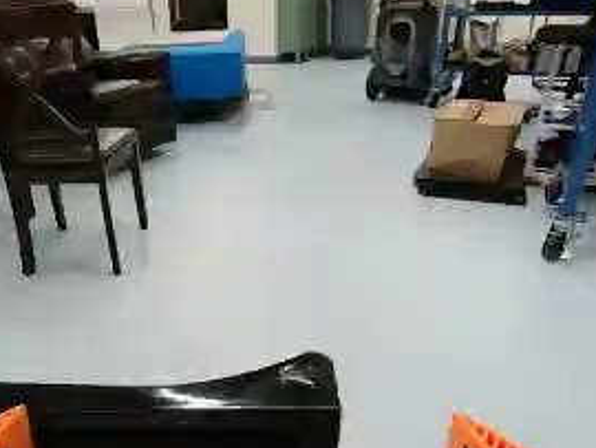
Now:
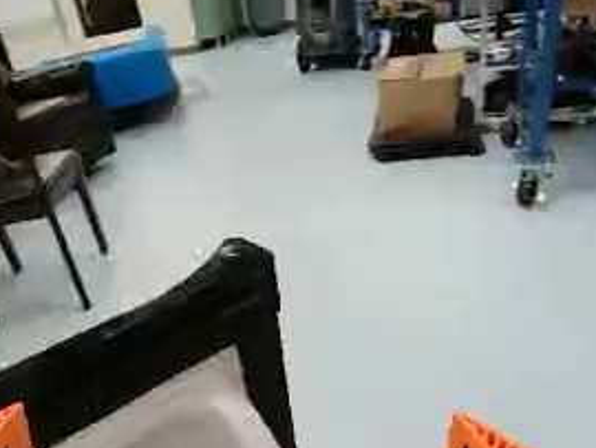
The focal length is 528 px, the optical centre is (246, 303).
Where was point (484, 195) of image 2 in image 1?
[517, 245]
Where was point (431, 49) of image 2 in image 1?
[499, 98]
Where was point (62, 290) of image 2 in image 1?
[98, 254]
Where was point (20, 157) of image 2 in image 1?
[86, 126]
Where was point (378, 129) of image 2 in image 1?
[426, 163]
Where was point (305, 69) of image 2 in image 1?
[372, 96]
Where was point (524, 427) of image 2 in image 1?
out of view
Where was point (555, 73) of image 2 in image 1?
out of view
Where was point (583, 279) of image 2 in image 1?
[585, 336]
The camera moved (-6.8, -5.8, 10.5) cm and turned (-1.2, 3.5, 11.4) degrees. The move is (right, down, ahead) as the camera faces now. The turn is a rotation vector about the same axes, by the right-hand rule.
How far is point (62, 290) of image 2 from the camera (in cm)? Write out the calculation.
Same point in image 1: (98, 254)
Lens distortion: small
Corrected for the turn = (98, 254) rotated by (1.2, -3.5, -11.4) degrees = (54, 276)
Shift in y = 276 − 290 = -14 px
Pixels from centre = 276 − 303 = -27 px
Depth = (focal length × move down − pixels from centre × move ahead) ÷ shift = (528 × (-5.8) − (-27) × 10.5) ÷ (-14) = (-3062.4 − (-283.5)) ÷ (-14) = -2778.9 ÷ (-14) = 198.5 cm
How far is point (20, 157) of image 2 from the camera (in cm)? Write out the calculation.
Same point in image 1: (86, 126)
Lens distortion: small
Corrected for the turn = (86, 126) rotated by (1.2, -3.5, -11.4) degrees = (15, 149)
Shift in y = 149 − 157 = -8 px, too small to triangulate
Depth by eye ≈ 166.4 cm
